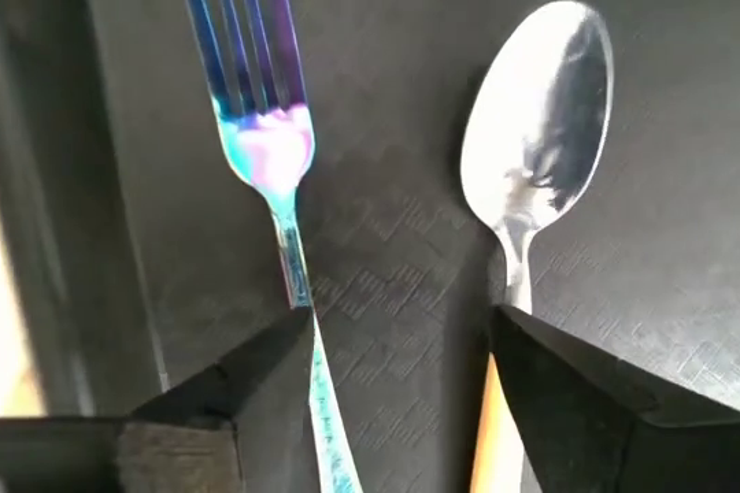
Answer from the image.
1. If a scanner read the photo column by column starting from the left, which would it reach first: the spoon at (537, 117) or the fork at (273, 151)?
a: the spoon
b: the fork
b
2. Moving the spoon at (537, 117) which way, left or right, would make it less off-centre in the picture?
a: left
b: right
a
